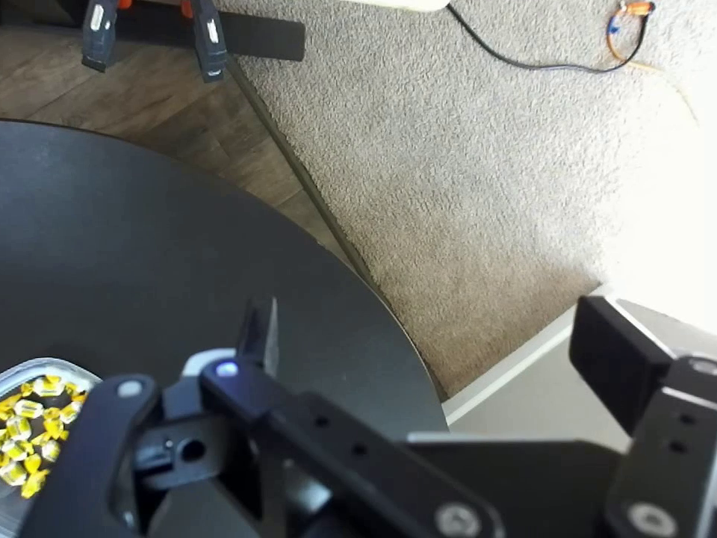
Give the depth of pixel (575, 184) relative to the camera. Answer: Looks like 1.565 meters.
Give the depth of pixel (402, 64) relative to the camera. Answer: Looks like 1.360 meters.
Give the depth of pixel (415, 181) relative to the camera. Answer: Looks like 1.442 meters.
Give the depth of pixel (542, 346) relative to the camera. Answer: Looks like 1.556 meters.
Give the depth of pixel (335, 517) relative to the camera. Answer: Looks like 0.080 meters.
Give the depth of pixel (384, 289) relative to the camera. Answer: Looks like 1.490 meters.
